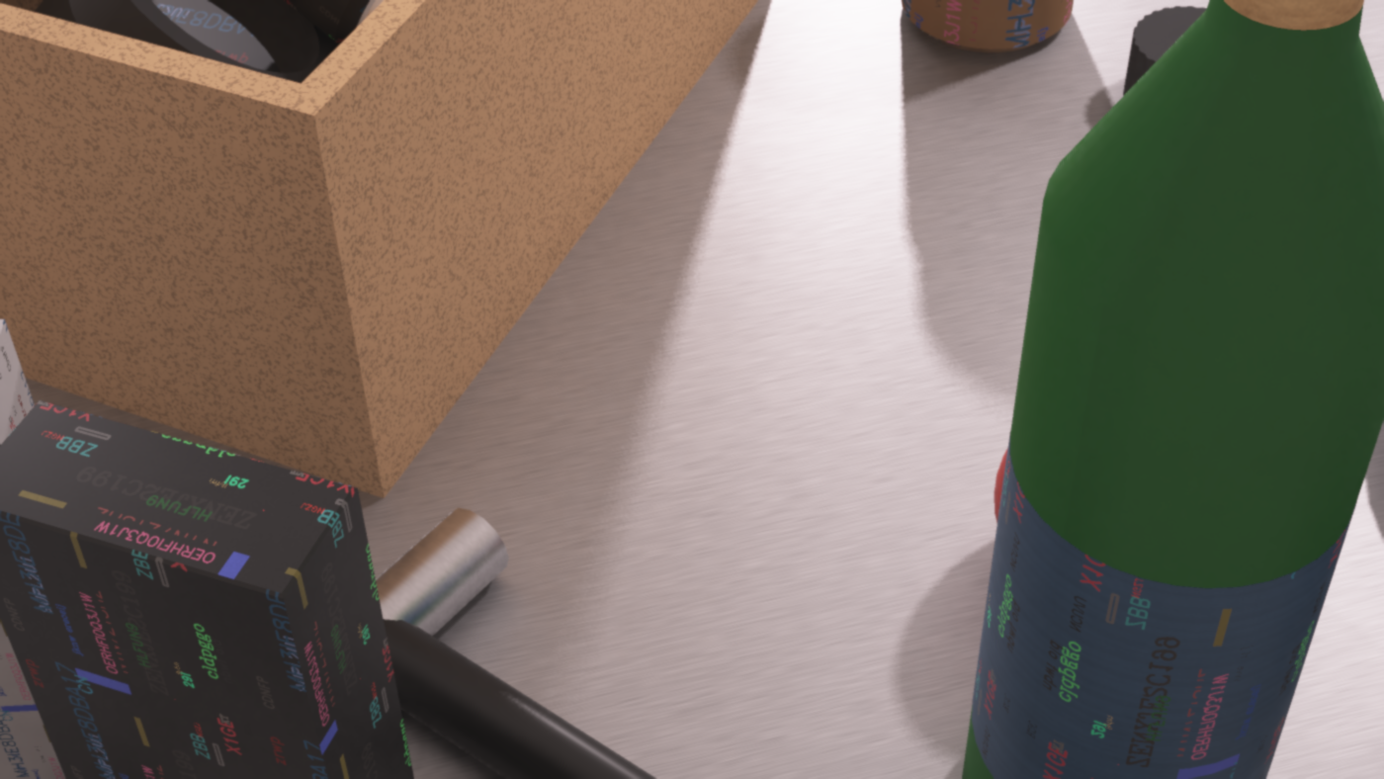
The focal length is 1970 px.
Who is nearer to the camera, the surface at <115, 461> or the surface at <547, 302>?
(A) the surface at <547, 302>
(B) the surface at <115, 461>
B
Which is farther out, the surface at <1183, 492> or the surface at <992, 367>?
(A) the surface at <992, 367>
(B) the surface at <1183, 492>
A
Distance between the surface at <547, 302> and the surface at <76, 592> please
(A) 12.9 inches
(B) 26.7 inches
(C) 18.5 inches
(D) 38.3 inches
A
The surface at <76, 592> is how far from the camera?
(A) 19.0 inches
(B) 7.8 inches
(C) 12.2 inches
(D) 29.7 inches
A
Taking depth into account, what's the distance between the surface at <1183, 492> and the surface at <992, 367>?
(A) 2.6 inches
(B) 5.6 inches
(C) 11.9 inches
C
How far back from the lens is the surface at <95, 703>?
(A) 40.7 inches
(B) 81.1 inches
(C) 20.4 inches
(D) 10.2 inches
C
Find the real distance, not the image one, between the surface at <115, 461> and the surface at <1081, 752>.
(A) 10.4 inches
(B) 22.1 inches
(C) 99.6 inches
(D) 46.9 inches
A
What's the camera's distance to the surface at <1081, 752>?
(A) 40.9 inches
(B) 20.9 inches
B
